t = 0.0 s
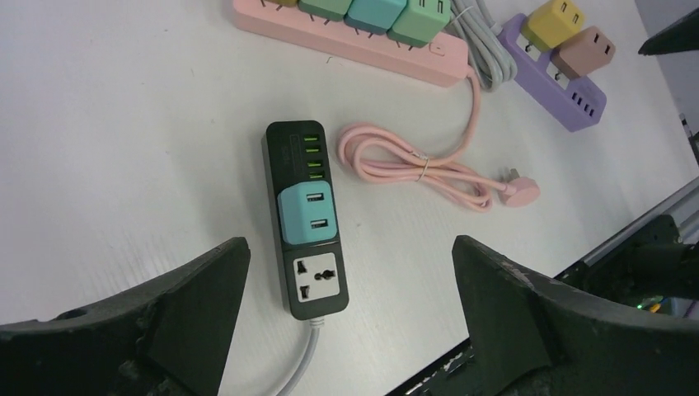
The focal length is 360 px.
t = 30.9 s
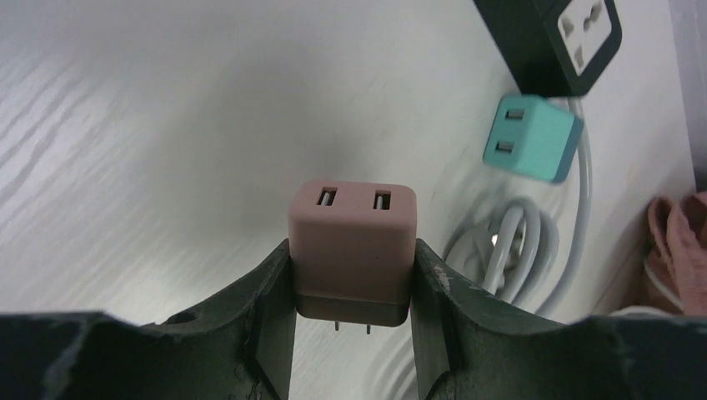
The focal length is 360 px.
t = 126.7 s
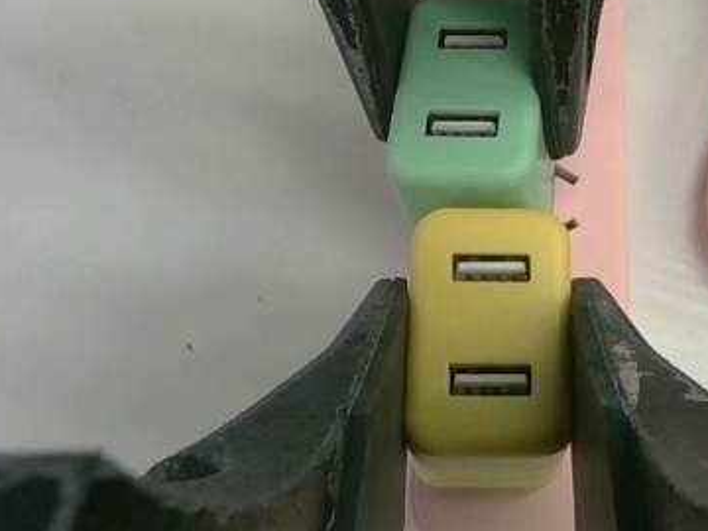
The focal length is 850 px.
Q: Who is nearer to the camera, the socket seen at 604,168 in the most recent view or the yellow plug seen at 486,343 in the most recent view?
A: the yellow plug
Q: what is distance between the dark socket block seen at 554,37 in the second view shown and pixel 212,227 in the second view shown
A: 17.7 cm
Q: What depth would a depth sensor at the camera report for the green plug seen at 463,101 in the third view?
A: 14.1 cm
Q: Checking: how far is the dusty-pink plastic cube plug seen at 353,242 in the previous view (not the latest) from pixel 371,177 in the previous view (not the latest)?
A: 6.9 cm
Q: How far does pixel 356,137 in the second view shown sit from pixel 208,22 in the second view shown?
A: 7.3 cm
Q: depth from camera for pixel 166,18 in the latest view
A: 27.7 cm
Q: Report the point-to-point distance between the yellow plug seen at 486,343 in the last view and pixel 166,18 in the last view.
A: 19.1 cm
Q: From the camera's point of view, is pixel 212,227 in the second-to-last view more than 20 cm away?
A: nope
